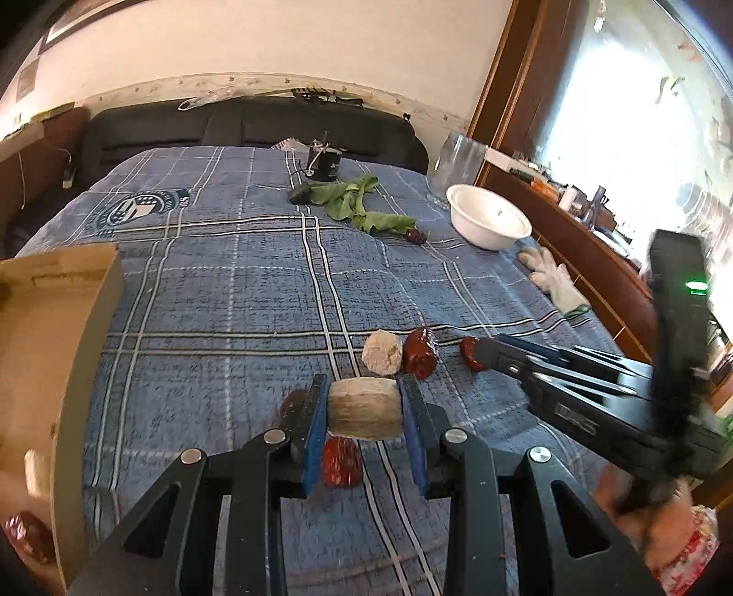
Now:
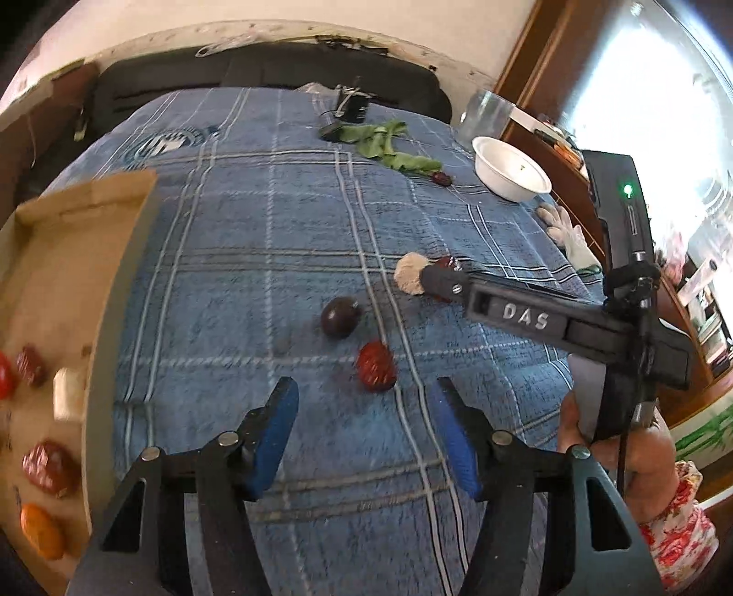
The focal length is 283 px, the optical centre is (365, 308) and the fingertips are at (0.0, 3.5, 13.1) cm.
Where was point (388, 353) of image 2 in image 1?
[354, 449]
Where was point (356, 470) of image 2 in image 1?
[323, 568]
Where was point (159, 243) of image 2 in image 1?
[122, 323]
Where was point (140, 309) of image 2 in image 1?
[103, 396]
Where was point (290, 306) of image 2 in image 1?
[250, 397]
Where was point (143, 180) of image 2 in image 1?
[105, 254]
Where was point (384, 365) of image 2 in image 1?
[348, 465]
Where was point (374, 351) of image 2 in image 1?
[338, 449]
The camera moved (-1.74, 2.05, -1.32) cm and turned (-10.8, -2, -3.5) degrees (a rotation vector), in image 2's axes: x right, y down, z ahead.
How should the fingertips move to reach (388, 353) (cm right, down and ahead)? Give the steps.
Match in image 1: (354, 449)
Lens distortion: too large to triangulate
Estimated depth ≈ 15.7 cm
Right of the camera = (x − centre x) × depth / focal length = (388 − 365) × 15.7 / 283 = 1.3 cm
Down from the camera = (y − centre y) × depth / focal length = (353 − 308) × 15.7 / 283 = 2.5 cm
Offset = (right, down, depth) − fingertips = (1.3, 2.5, 15.7) − (0.0, 3.5, 13.1) = (1.3, -1.0, 2.6) cm
Between the fingers? no
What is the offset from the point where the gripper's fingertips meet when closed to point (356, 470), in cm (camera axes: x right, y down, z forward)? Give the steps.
Match in image 1: (323, 568)
Lens distortion: too large to triangulate
Estimated depth ≈ 12.3 cm
Right of the camera ≈ -0.4 cm
Down from the camera ≈ 7.9 cm
Offset = (right, down, depth) − fingertips = (-0.4, 7.9, 12.3) − (0.0, 3.5, 13.1) = (-0.4, 4.4, -0.8) cm
Between the fingers? no
